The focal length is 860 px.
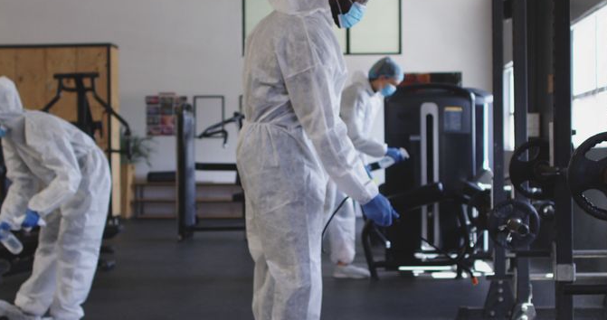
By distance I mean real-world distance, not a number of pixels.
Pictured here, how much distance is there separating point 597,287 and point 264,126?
3.81 ft

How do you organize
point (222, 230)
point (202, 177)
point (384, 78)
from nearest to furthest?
point (384, 78)
point (222, 230)
point (202, 177)

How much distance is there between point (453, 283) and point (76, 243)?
284cm

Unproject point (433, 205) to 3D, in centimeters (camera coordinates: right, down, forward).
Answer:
(98, 34, 644)

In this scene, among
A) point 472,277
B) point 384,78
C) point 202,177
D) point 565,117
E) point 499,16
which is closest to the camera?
point 565,117

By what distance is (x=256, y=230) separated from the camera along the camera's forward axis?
9.61 ft

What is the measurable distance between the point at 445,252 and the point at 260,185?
3671 mm

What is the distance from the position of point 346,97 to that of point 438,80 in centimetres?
429

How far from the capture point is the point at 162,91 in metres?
12.5

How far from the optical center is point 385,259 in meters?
6.63

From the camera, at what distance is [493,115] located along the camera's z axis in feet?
13.8

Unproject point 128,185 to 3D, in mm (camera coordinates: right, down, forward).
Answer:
(-2452, 362, 12029)

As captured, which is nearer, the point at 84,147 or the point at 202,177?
the point at 84,147

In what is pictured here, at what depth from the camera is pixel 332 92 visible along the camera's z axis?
9.24ft

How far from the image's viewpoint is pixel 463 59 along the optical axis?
487 inches

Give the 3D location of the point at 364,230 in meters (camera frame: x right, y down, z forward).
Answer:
(0.47, 0.54, 6.63)

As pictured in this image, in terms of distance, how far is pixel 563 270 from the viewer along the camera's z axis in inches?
114

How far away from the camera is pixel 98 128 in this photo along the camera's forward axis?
26.6ft

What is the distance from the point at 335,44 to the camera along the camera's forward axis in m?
2.83

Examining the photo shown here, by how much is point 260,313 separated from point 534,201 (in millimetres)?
1515

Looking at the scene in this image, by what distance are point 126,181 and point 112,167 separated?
1062 millimetres

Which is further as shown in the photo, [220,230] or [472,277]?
[220,230]

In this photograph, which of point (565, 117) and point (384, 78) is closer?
point (565, 117)
